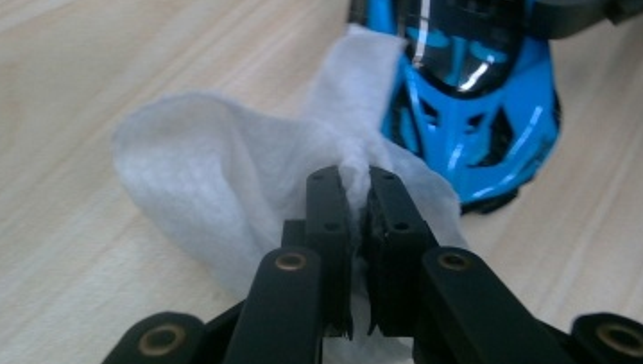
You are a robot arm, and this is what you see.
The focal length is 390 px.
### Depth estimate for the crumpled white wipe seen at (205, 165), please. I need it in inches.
The camera is separated from the crumpled white wipe seen at (205, 165) by 3.5 in.

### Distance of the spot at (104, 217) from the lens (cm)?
The spot at (104, 217) sits 10.7 cm from the camera.

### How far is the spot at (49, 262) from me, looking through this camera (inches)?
The camera is separated from the spot at (49, 262) by 4.0 in.

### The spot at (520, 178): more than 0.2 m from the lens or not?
No

